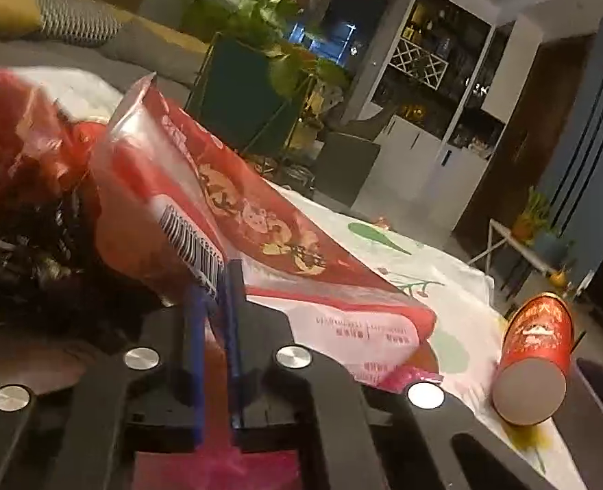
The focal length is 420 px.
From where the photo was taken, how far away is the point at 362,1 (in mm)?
4391

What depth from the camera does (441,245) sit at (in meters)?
3.514

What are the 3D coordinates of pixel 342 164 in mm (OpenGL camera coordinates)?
(216, 410, -2166)

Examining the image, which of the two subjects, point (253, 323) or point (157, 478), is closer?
point (253, 323)

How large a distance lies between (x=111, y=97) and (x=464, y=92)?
15.911 feet

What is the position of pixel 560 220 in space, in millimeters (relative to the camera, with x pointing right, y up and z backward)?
(1883, 89, -2650)

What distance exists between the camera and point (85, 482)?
0.050 m

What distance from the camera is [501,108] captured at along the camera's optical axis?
4031mm

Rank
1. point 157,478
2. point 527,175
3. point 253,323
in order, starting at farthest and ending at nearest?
point 527,175 → point 157,478 → point 253,323

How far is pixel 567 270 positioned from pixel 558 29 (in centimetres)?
264.9

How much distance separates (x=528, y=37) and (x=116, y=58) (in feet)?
13.495

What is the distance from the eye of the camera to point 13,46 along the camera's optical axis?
1.140m

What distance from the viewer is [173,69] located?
6.248 ft

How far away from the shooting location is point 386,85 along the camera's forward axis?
4.667m

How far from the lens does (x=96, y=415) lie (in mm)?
63

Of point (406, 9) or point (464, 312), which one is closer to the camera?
point (464, 312)

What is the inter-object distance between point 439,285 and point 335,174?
177.2cm

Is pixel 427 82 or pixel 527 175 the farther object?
pixel 427 82

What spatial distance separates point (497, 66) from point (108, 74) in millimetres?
4015

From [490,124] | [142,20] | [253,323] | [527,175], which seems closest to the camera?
[253,323]

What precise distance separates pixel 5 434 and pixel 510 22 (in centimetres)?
510.2

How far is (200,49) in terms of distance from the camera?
2035mm

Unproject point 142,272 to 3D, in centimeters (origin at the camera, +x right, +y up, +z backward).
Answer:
(-4.9, -0.9, -12.7)
